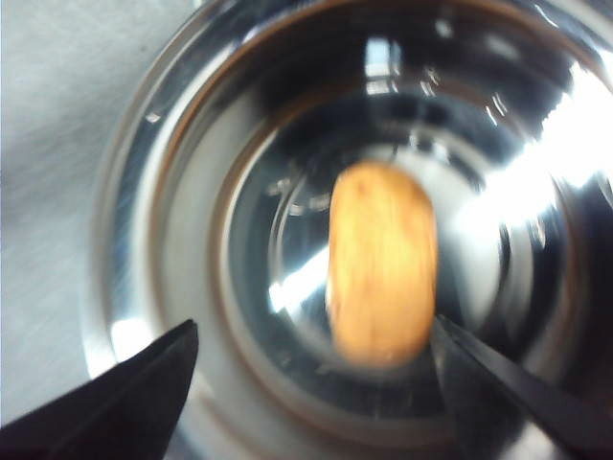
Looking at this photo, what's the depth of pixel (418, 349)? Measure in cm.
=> roughly 19.0 cm
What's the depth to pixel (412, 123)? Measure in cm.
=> roughly 22.1 cm
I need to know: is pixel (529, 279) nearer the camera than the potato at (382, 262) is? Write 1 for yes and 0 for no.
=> 0
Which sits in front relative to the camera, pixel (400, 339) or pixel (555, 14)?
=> pixel (555, 14)
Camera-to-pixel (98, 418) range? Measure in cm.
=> roughly 7.6 cm
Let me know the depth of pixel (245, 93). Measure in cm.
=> roughly 18.7 cm
